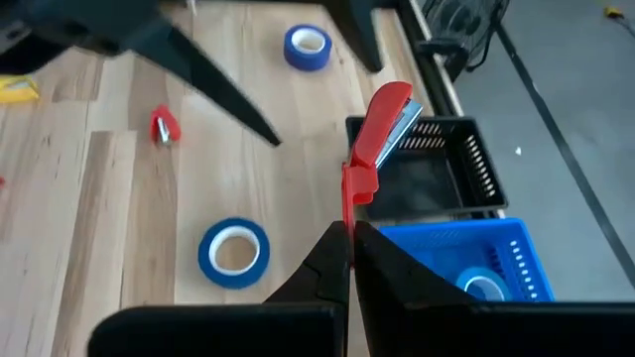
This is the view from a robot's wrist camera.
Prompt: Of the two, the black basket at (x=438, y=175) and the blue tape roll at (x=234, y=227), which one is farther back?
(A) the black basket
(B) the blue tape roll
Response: (A) the black basket

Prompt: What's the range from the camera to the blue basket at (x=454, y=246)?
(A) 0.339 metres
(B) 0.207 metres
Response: (A) 0.339 metres

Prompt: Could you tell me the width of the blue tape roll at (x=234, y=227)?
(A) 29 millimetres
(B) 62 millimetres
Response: (B) 62 millimetres

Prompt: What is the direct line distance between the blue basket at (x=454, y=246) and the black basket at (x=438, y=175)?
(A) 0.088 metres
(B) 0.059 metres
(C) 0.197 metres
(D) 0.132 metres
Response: (A) 0.088 metres

